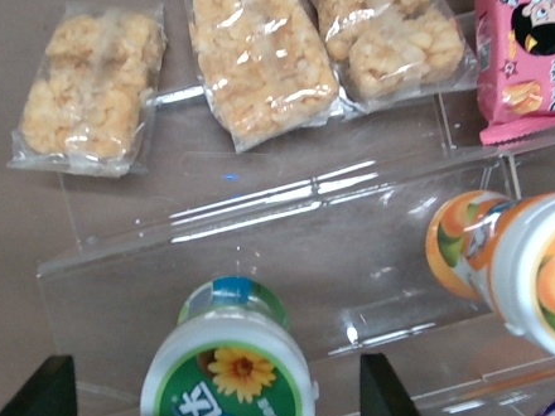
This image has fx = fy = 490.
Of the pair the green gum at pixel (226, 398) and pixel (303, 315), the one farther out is pixel (303, 315).
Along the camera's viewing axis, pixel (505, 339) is 33 cm out.
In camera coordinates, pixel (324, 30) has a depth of 29 cm.
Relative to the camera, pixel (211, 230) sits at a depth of 31 cm.
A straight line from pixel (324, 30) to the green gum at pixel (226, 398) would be 22 cm long.
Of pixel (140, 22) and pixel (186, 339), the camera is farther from pixel (140, 22).
